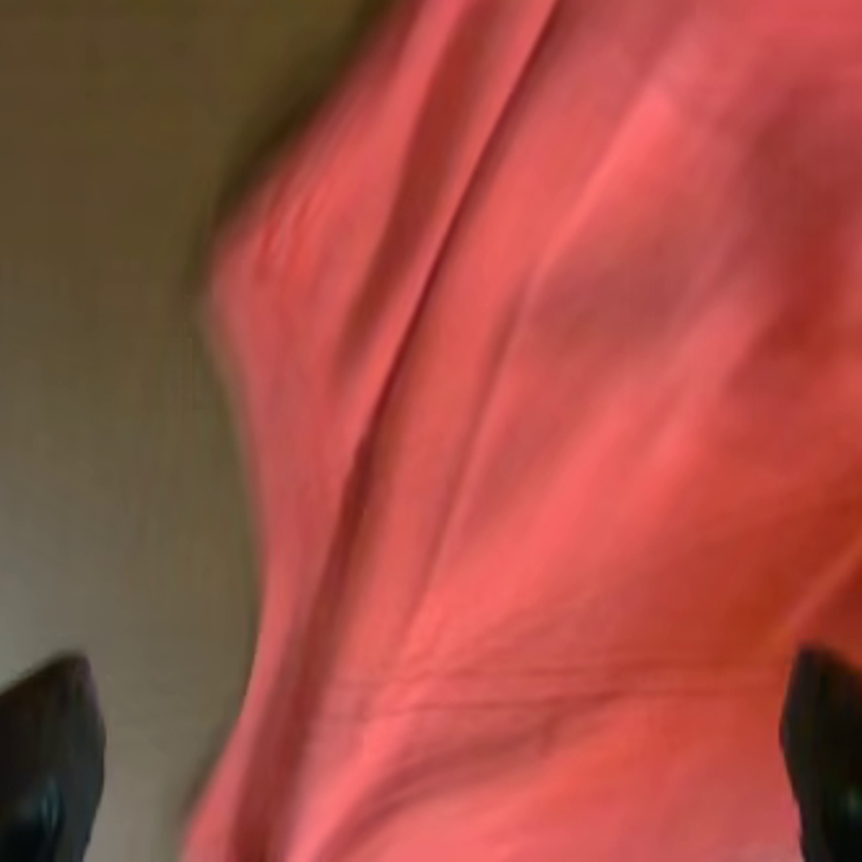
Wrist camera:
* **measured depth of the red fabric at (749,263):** 9 in
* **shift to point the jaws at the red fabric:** right 3 in; up 0 in
